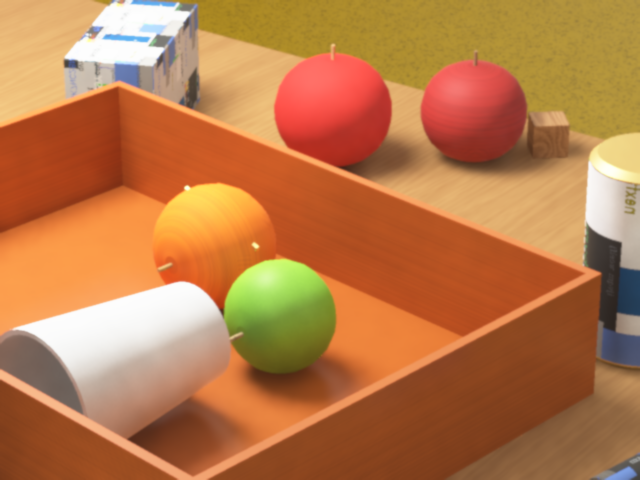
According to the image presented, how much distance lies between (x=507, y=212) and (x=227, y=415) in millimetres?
317

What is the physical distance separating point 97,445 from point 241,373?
0.671 ft

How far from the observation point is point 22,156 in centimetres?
136.6

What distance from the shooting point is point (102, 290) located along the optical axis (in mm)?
1301

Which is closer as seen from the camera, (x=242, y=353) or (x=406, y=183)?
(x=242, y=353)

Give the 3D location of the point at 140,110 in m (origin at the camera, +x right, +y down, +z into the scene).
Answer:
(-0.117, -0.084, 1.399)

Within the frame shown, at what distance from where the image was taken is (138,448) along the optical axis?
1.00 metres

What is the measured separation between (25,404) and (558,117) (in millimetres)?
562

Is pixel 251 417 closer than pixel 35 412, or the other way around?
pixel 35 412

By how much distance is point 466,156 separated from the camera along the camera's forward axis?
145.9 cm

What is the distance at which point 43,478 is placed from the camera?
1060mm

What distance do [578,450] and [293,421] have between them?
0.505 feet

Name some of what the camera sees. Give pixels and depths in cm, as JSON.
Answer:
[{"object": "cube", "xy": [548, 135], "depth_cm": 147.9}]

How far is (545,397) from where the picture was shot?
1161 mm

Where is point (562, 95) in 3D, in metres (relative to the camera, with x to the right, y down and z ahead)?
(0.432, -0.258, 3.821)

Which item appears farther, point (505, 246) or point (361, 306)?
point (361, 306)

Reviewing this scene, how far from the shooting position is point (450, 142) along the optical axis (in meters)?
1.45

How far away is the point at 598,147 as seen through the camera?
1198 millimetres
